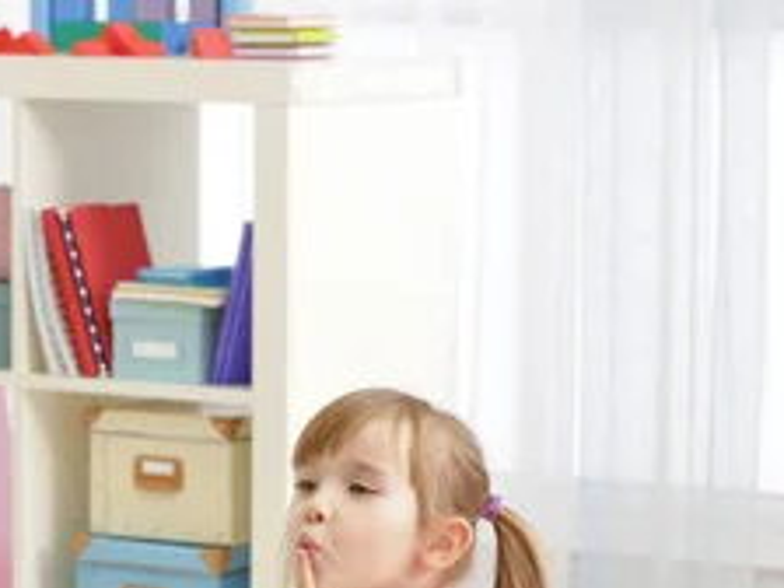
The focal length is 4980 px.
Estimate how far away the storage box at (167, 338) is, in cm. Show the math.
Opposite edges: (112, 336), (218, 336)
Actual size ≈ 12.3 cm
Size in pixels = 218 − 112 = 106 px
Distance from the camera = focal length × actual size ÷ size in pixels = 4980 × 12.3 ÷ 106 = 577.9 cm
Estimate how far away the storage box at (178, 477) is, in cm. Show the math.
Opposite edges: (88, 477), (250, 477)
Actual size ≈ 19.2 cm
Size in pixels = 250 − 88 = 162 px
Distance from the camera = focal length × actual size ÷ size in pixels = 4980 × 19.2 ÷ 162 = 590.2 cm
